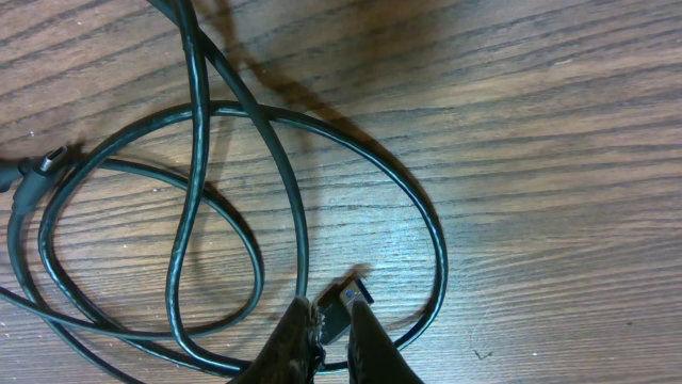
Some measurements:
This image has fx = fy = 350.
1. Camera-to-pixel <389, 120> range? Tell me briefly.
The estimated depth of pixel <389, 120> from the camera is 0.115 m.
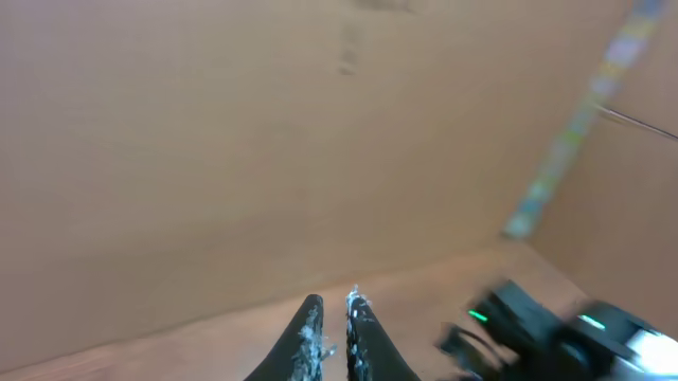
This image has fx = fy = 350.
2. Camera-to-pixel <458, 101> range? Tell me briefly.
The estimated depth of pixel <458, 101> from the camera is 0.673 m.
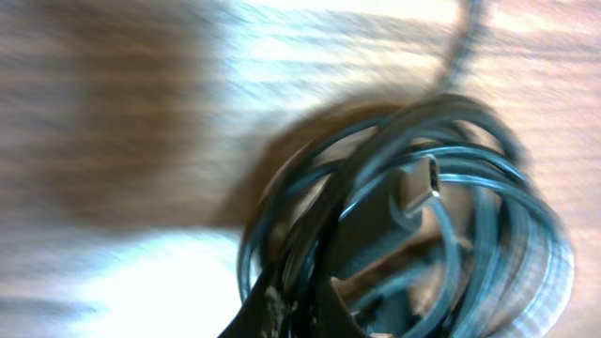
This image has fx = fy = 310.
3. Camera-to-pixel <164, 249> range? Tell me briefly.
The estimated depth of pixel <164, 249> from the camera is 0.096 m.
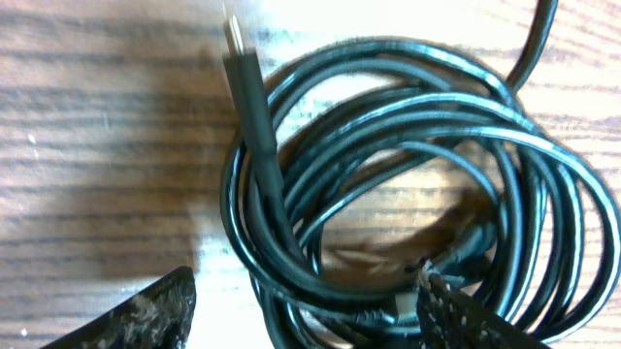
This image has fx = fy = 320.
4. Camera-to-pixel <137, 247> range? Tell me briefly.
The estimated depth of pixel <137, 247> from the camera is 0.098 m.
